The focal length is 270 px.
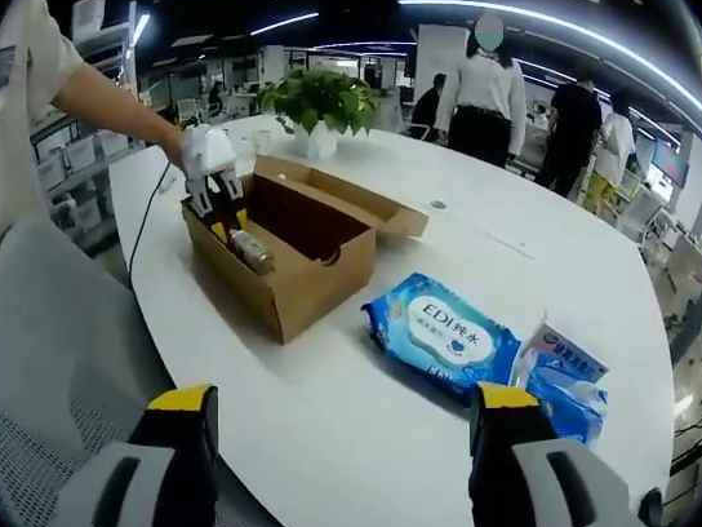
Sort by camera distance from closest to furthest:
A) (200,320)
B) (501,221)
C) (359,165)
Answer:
(200,320), (501,221), (359,165)

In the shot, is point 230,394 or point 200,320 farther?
point 200,320

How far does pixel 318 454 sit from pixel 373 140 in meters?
1.120

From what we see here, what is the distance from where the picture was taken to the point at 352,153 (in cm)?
89.6

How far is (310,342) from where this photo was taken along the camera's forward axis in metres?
0.302

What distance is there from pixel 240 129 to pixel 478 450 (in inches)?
63.89

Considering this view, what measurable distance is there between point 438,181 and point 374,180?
18.8 centimetres

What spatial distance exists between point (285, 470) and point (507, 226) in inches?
24.18

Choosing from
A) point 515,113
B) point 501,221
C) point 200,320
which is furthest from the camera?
point 515,113

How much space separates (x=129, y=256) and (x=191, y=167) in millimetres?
260

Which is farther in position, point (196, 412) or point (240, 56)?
point (240, 56)

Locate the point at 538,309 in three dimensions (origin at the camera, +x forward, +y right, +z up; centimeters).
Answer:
(35.2, 29.7, -7.0)

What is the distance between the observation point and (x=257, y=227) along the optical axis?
481 millimetres

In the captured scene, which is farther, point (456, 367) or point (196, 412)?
point (456, 367)

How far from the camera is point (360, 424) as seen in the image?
22.9 centimetres

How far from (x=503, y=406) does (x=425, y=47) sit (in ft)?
19.717

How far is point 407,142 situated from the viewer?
1.075m

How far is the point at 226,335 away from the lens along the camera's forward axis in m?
0.300

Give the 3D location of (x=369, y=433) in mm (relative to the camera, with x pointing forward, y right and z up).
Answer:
(221, 19, -160)

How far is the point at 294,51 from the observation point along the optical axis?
4.620m

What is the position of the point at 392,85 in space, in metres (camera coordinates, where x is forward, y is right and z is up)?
(4.692, 0.892, 3.646)

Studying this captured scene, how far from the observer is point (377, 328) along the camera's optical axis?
283mm

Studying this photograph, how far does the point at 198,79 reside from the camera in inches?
168.69
